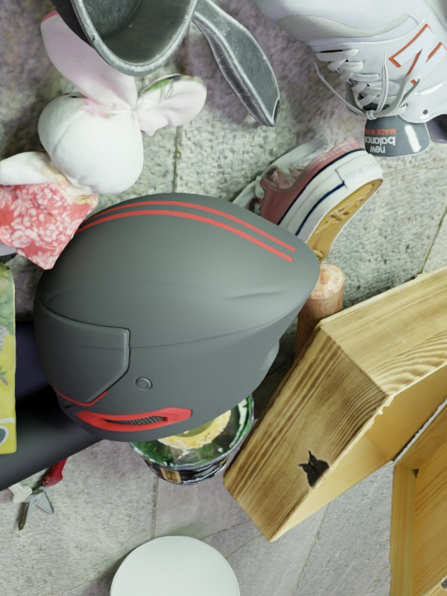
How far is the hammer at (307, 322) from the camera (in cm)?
80.4
